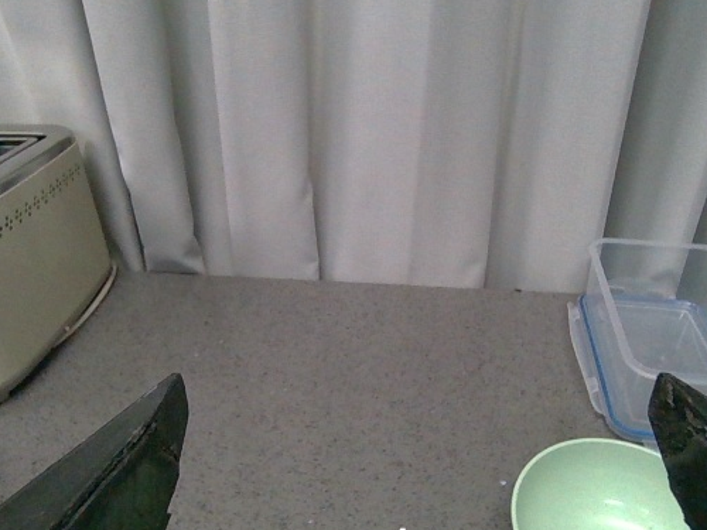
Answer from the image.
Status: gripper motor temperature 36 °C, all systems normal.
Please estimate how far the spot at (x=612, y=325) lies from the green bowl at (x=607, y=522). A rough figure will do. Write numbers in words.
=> Six inches
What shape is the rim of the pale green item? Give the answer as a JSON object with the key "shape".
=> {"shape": "round"}
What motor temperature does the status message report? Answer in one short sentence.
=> The gripper motor temperature is 36 °C.
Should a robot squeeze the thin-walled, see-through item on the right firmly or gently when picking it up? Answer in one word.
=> Gently
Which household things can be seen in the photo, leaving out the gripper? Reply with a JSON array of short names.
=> ["toaster", "curtain", "plastic container", "bowl", "countertop"]
